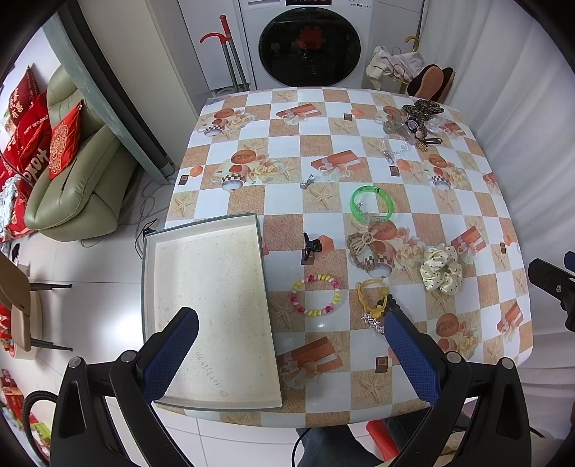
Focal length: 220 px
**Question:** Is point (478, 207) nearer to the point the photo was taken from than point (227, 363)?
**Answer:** no

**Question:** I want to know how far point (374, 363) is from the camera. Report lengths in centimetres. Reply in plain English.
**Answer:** Relative to the camera, point (374, 363) sits at a depth of 28.2cm.

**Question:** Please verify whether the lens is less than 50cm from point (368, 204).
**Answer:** yes

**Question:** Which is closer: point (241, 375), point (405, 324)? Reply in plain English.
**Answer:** Of point (405, 324) and point (241, 375), the one nearer the lens is point (405, 324).

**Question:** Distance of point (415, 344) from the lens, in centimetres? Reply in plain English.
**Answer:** The range from the camera to point (415, 344) is 7.4cm.

